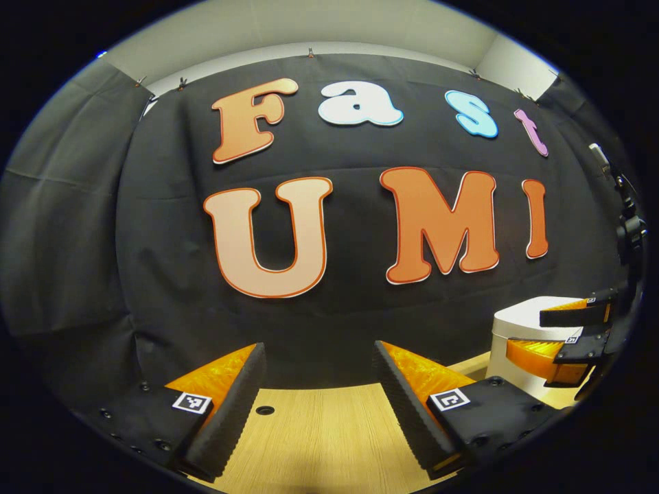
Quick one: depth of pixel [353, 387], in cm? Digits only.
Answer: 55.0
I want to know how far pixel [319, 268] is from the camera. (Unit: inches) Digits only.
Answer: 19.9
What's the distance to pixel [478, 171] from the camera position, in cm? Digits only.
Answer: 51.8
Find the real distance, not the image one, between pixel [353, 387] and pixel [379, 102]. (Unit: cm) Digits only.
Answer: 98.5
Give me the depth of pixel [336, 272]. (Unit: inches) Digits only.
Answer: 20.1
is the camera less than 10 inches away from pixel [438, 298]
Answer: No
